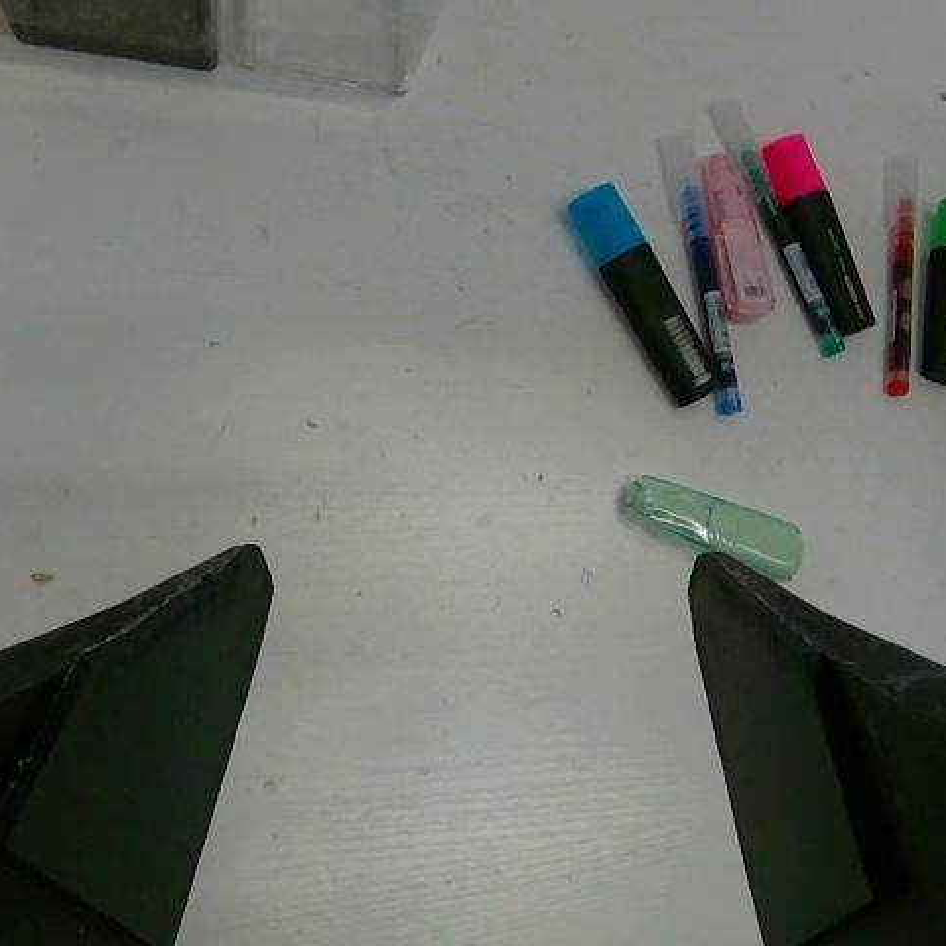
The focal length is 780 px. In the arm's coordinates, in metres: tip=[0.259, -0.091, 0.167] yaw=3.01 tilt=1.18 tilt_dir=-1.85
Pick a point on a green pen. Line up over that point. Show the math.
Green pen: at (740, 142)
Going straight down, the gripper lands at: (352, 626)
Gap right in the image ≈ 0.181 m
Gap up in the image ≈ 0.249 m
Image right, in the arm's axes = (cos(yaw), sin(yaw)) = (cos(3.01), sin(3.01)) = (-0.991, 0.131)
Image up, in the arm's axes = (-sin(yaw), cos(yaw)) = (-0.131, -0.991)
Move = gap right × image right + gap up × image up = 0.181 × (-0.991, 0.131) + 0.249 × (-0.131, -0.991) = (-0.212, -0.223) m
New position = tip + move = (0.259, -0.091) + (-0.212, -0.223) = (0.047, -0.314) m
Distance to move = √((-0.212)² + (-0.223)²) = 0.308 m
Lined up before moving (within 0.02 m)? 0.308 ≥ 0.02, so no
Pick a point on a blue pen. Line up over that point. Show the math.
Blue pen: at (678, 156)
Going straight down, the gripper lands at: (352, 626)
Gap right in the image ≈ 0.145 m
Gap up in the image ≈ 0.232 m
Image right, in the arm's axes = (cos(yaw), sin(yaw)) = (cos(3.01), sin(3.01)) = (-0.991, 0.131)
Image up, in the arm's axes = (-sin(yaw), cos(yaw)) = (-0.131, -0.991)
Move = gap right × image right + gap up × image up = 0.145 × (-0.991, 0.131) + 0.232 × (-0.131, -0.991) = (-0.174, -0.211) m
New position = tip + move = (0.259, -0.091) + (-0.174, -0.211) = (0.085, -0.302) m
Distance to move = √((-0.174)² + (-0.211)²) = 0.273 m
Lined up before moving (within 0.02 m)? 0.273 ≥ 0.02, so no
